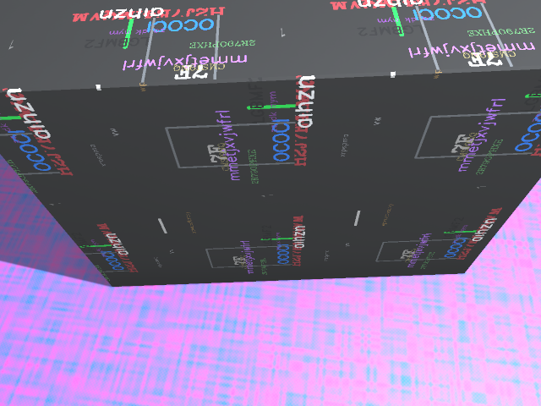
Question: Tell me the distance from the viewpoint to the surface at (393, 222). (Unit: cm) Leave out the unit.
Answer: 22

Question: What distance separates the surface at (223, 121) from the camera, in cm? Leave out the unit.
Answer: 16

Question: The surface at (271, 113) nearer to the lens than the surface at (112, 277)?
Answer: yes

